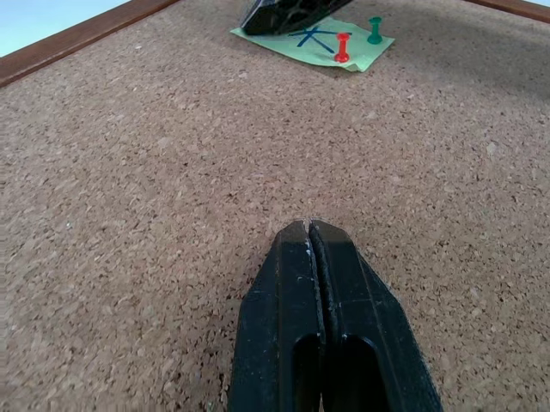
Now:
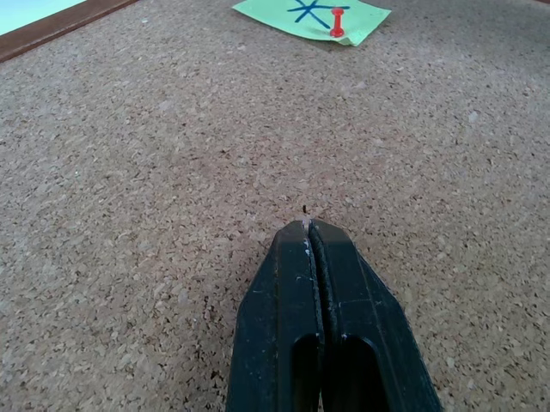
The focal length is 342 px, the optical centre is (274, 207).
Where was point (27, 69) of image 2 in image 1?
[12, 102]
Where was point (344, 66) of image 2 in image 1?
[352, 94]
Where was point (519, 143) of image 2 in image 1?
[542, 177]
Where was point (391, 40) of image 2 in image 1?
[398, 65]
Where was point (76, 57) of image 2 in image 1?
[64, 89]
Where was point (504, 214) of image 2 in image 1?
[537, 259]
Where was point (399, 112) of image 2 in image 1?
[414, 144]
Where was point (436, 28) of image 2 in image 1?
[443, 51]
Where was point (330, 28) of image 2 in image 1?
[334, 53]
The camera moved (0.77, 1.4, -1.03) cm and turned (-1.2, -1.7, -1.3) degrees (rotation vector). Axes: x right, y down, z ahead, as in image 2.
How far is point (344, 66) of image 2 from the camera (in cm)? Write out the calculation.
Match in image 1: (352, 94)
Lens distortion: small
Without the rotation = (352, 94) rotated by (1.2, 1.7, 1.3) degrees = (366, 87)
Shift in x = 366 − 344 = 22 px
Pixels from centre = 366 − 274 = 92 px
Depth = (focal length × move right − pixels from centre × move ahead) / shift = (342 × 0.77 − 92 × (-1.03)) / 22 = (263.34 − (-94.76)) / 22 = 358.1 / 22 = 16.3 cm
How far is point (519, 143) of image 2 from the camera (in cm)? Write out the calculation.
Match in image 1: (542, 177)
Lens distortion: small
Without the rotation = (542, 177) rotated by (1.2, 1.7, 1.3) degrees = (560, 175)
Shift in x = 560 − 519 = 41 px
Pixels from centre = 560 − 274 = 286 px
Depth = (focal length × move right − pixels from centre × move ahead) / shift = (342 × 0.77 − 286 × (-1.03)) / 41 = (263.34 − (-294.58)) / 41 = 557.92 / 41 = 13.6 cm
